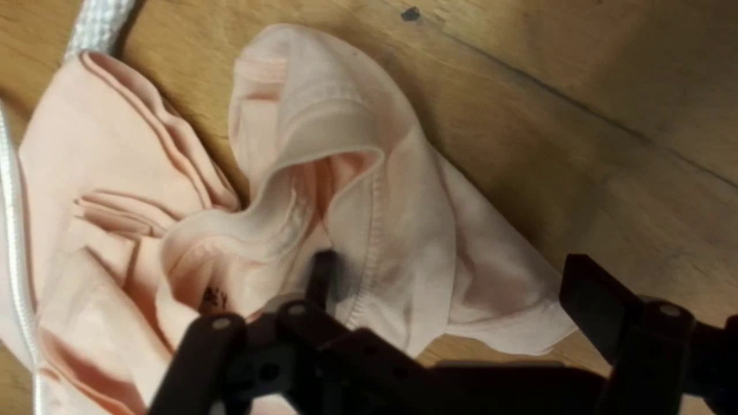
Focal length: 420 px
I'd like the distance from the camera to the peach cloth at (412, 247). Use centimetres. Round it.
About 15 cm from the camera.
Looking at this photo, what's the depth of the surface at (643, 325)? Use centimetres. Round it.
Maybe 10 cm.
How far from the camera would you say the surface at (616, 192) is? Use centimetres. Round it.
About 16 cm.
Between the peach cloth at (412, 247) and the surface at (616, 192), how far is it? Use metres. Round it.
0.08 m or so.
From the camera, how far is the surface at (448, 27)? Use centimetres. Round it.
It's 15 cm away.
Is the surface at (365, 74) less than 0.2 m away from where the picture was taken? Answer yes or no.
yes
